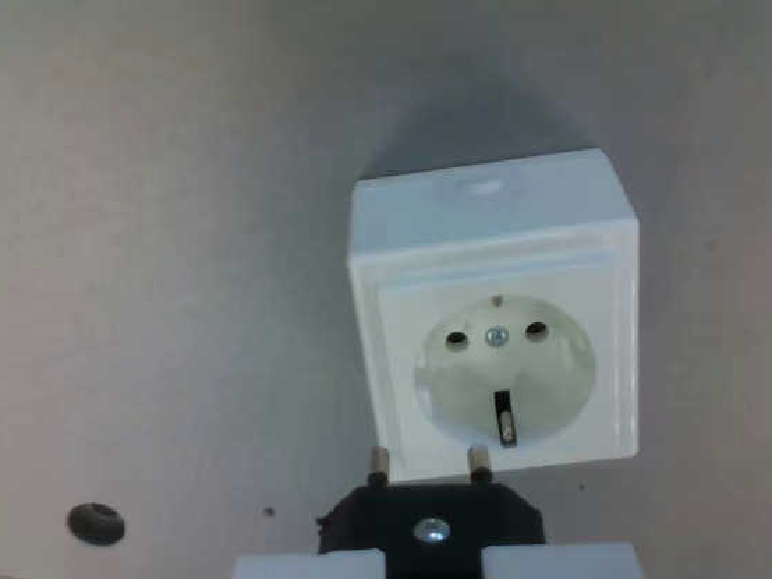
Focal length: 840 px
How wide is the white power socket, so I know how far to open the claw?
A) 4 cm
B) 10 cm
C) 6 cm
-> C
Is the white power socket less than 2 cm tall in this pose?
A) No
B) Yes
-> A
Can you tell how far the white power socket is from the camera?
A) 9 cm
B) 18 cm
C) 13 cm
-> B
